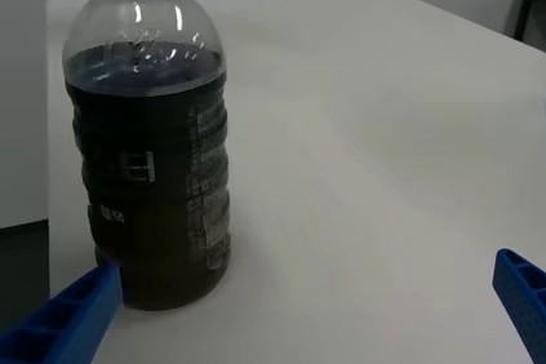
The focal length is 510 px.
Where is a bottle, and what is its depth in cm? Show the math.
Pixel: (145, 80)
Opposite edges: (74, 110), (223, 106)
Apparent size = √((223 - 74)² + (110 - 106)²) = 149 px
Real size ≈ 6.2 cm
Distance from the camera = focal length × real size / apparent size = 510 × 6.2 / 149 = 21.2 cm
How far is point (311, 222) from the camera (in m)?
0.324
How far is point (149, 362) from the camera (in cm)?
22.6
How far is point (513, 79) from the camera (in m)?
0.576
